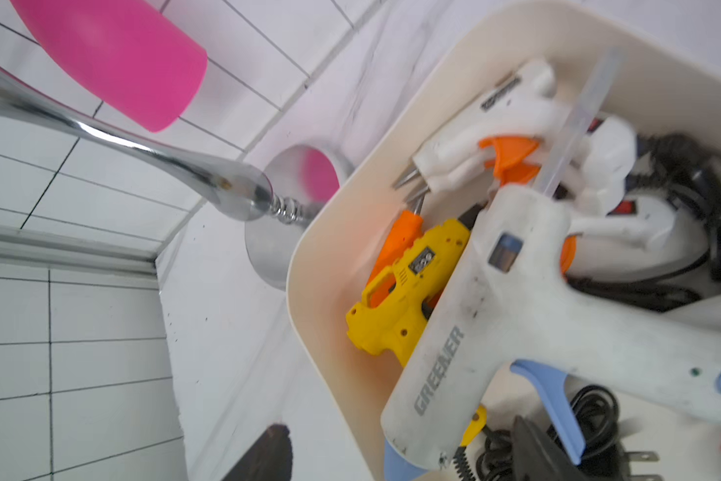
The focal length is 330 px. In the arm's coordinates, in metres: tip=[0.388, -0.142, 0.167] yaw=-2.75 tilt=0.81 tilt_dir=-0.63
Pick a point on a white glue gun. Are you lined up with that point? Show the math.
White glue gun: pixel (517, 309)
Spot straight below the gripper: (453, 395)
Offset right in the image: about 0.029 m
Offset up in the image: about 0.034 m
Image right, in the arm's axes = (cos(yaw), sin(yaw)) = (cos(-2.75), sin(-2.75)) = (-0.924, -0.382)
Image up, in the arm's axes = (-sin(yaw), cos(yaw)) = (0.382, -0.924)
Move = offset right * image right + offset up * image up = 0.029 * (-0.924, -0.382) + 0.034 * (0.382, -0.924) = (-0.014, -0.042) m
Target = tip + move = (0.388, -0.142) + (-0.014, -0.042) = (0.374, -0.184) m
Distance to move = sqrt((-0.014)^2 + (-0.042)^2) = 0.044 m
Lined up (within 0.02 m)? 0.044 >= 0.02, so no
